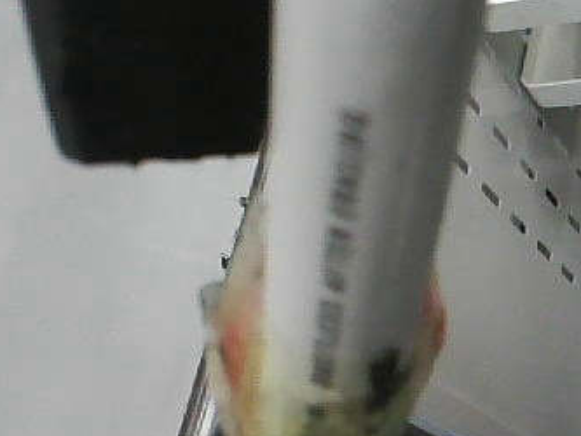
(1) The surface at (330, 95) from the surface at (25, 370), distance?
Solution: 21.8 centimetres.
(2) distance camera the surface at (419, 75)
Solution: 6.0 centimetres.
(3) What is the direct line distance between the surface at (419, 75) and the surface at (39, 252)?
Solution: 22.0 centimetres.
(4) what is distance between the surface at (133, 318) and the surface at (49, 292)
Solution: 3.4 centimetres.
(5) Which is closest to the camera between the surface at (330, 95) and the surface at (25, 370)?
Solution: The surface at (330, 95).
